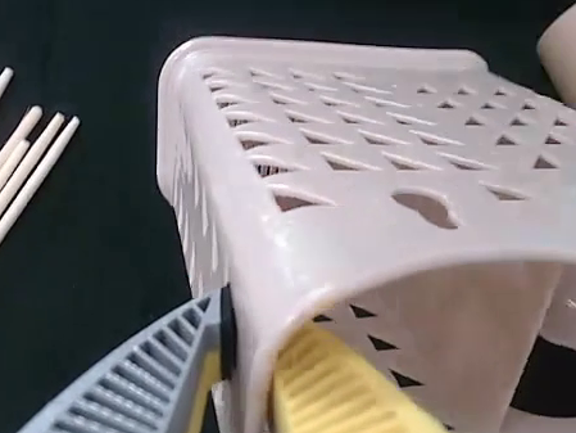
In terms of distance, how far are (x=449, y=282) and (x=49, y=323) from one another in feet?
0.577

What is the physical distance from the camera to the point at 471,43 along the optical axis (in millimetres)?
310

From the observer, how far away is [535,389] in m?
0.263

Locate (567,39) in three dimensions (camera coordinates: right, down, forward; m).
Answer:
(0.137, -0.087, 0.292)

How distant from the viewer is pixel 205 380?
110 mm

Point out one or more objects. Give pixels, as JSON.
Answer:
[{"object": "basket", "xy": [377, 167]}]

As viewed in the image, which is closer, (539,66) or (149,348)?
(149,348)

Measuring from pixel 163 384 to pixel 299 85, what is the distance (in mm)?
140

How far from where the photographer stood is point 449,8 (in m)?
0.313

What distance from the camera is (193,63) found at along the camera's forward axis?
0.229 metres

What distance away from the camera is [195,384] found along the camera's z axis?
0.340ft

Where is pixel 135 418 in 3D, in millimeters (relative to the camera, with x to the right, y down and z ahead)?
(-23, 31, 90)

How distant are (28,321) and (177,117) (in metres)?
0.119

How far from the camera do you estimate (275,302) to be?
10.1 cm

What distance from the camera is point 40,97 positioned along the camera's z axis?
0.280 metres

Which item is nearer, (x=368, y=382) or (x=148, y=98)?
(x=368, y=382)
